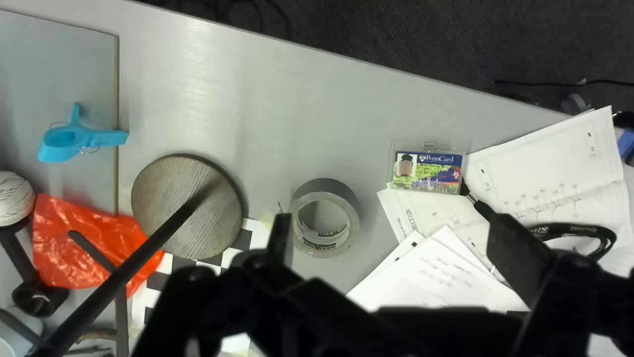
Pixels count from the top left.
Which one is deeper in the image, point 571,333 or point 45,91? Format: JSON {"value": "point 45,91"}
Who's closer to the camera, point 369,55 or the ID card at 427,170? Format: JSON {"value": "ID card at 427,170"}
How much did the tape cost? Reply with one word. Unknown
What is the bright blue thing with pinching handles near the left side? It is a plastic spring clamp or clip.
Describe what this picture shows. A top-down view of a grey table holding a roll of tape, a round wooden disc, a blue clip, a red-orange plastic bag, a card in a clear holder and some papers, with dark gripper parts in the foreground.
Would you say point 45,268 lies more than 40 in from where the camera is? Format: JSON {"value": false}
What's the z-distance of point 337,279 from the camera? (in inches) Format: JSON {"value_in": 23.2}
